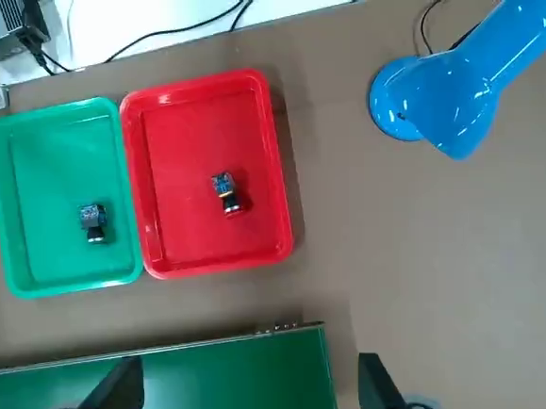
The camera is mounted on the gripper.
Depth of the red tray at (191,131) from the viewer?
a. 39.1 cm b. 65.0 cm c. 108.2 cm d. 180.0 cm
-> b. 65.0 cm
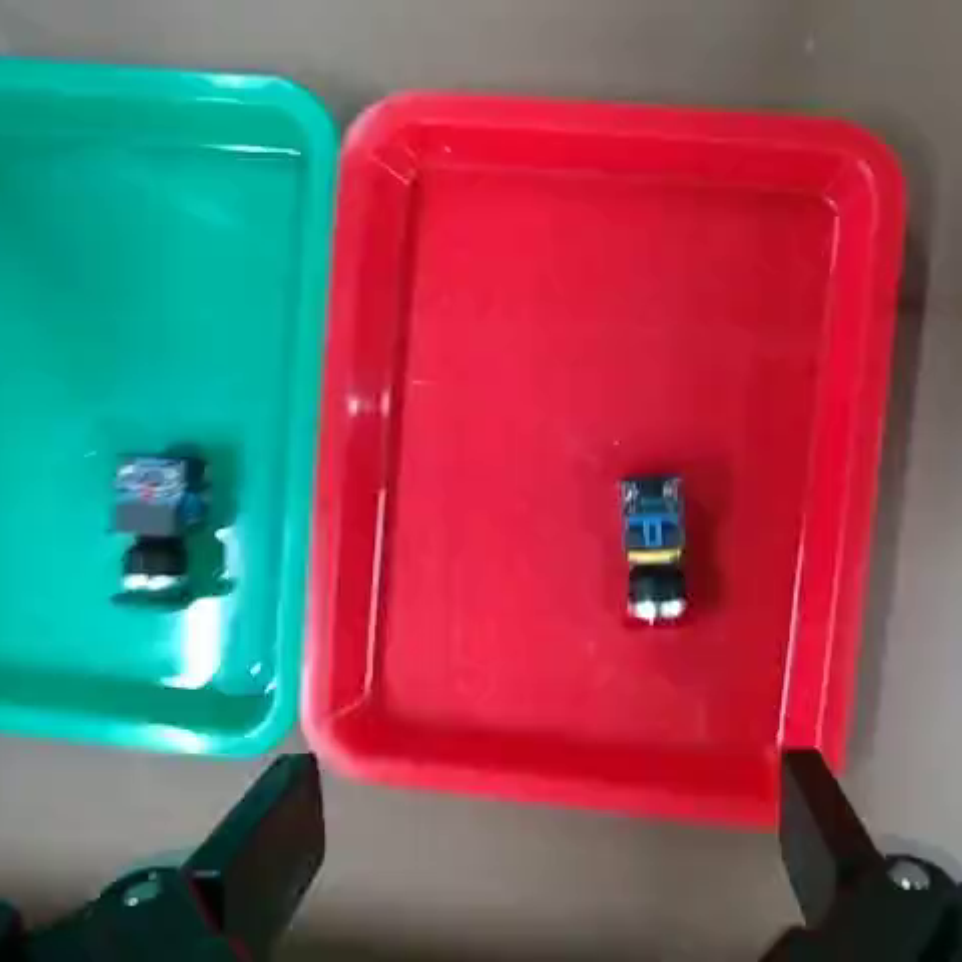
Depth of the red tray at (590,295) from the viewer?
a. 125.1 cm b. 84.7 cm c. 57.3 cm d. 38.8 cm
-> d. 38.8 cm
